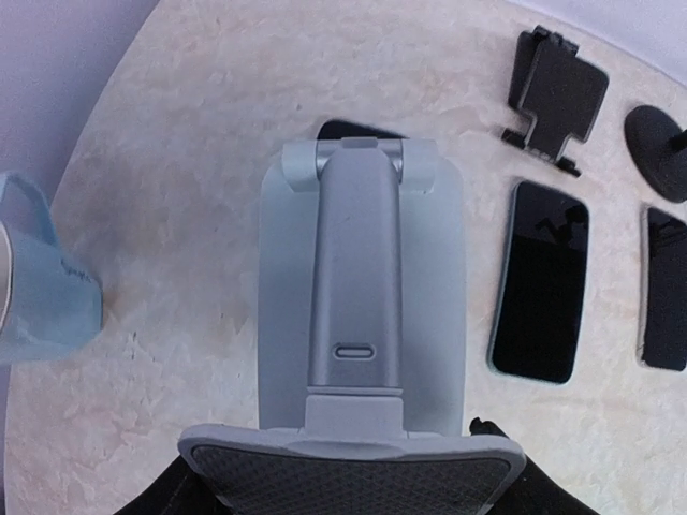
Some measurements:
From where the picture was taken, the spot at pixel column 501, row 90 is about 0.30 meters away.
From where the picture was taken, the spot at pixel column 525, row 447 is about 0.23 meters away.
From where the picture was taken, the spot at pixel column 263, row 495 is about 0.06 meters away.
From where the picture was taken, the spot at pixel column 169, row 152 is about 0.27 meters away.
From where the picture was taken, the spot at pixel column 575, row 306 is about 0.25 meters away.
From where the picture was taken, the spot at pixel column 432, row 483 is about 0.06 meters away.
